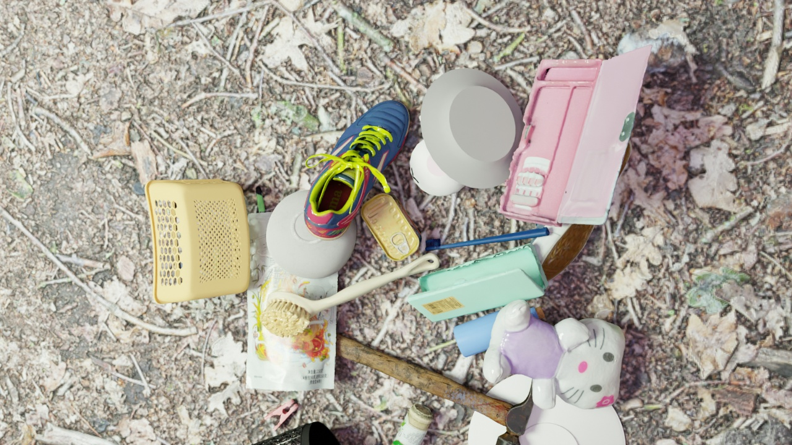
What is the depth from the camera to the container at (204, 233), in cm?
86.1
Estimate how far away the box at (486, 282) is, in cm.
78.3
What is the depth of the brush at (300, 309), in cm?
82.0
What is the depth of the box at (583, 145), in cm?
74.2
